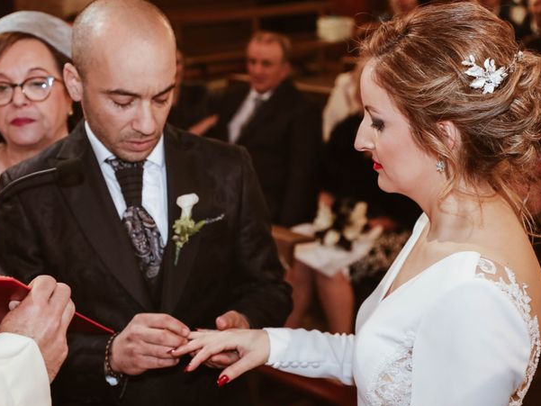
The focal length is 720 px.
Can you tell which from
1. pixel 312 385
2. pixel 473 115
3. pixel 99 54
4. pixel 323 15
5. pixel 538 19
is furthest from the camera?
pixel 323 15

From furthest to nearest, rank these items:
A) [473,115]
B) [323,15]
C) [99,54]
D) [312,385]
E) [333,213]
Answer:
1. [323,15]
2. [333,213]
3. [312,385]
4. [99,54]
5. [473,115]

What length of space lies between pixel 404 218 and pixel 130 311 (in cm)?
285

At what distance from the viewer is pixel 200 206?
209 cm

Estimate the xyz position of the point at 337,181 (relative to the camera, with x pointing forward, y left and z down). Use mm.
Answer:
(4758, -442, -143)

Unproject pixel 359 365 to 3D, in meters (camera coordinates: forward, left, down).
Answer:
(1.69, -0.21, 0.38)

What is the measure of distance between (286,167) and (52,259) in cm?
331

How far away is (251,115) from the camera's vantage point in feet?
17.9

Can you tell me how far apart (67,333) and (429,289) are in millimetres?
1020

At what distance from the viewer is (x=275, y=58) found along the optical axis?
5401 millimetres

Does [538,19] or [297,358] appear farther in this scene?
[538,19]

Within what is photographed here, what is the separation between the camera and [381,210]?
464cm

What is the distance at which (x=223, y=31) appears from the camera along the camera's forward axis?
1314 cm

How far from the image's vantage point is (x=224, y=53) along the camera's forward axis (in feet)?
36.6

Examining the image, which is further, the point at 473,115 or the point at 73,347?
the point at 73,347

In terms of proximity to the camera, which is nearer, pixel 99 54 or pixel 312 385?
pixel 99 54

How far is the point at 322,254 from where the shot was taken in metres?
4.47

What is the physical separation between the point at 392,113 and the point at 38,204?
102cm

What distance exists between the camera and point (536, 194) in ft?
6.12

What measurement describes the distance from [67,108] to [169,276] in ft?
3.01

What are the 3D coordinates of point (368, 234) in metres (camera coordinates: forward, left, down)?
(4.44, -0.61, 0.19)

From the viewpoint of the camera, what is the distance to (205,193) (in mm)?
2117

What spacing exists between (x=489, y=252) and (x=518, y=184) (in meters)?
0.27
